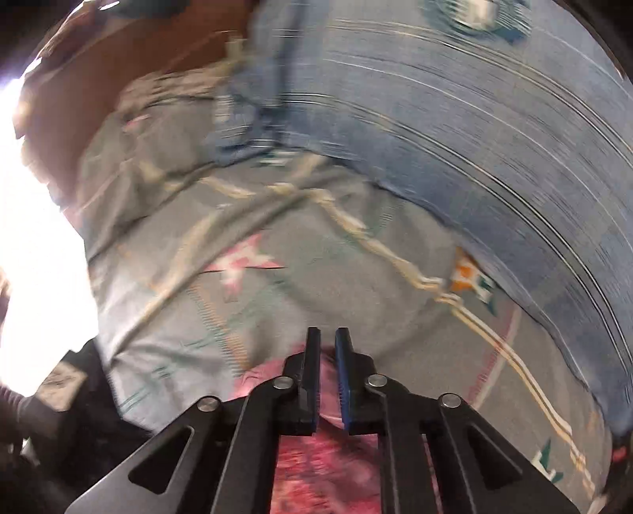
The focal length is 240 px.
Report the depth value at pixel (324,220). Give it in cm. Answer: 30.8 cm
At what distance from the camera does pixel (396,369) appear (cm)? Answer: 20.4 cm
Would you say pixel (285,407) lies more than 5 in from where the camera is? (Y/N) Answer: N
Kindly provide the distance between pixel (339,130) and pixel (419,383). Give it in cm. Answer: 35.8 cm
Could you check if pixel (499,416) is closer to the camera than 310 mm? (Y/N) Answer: Y
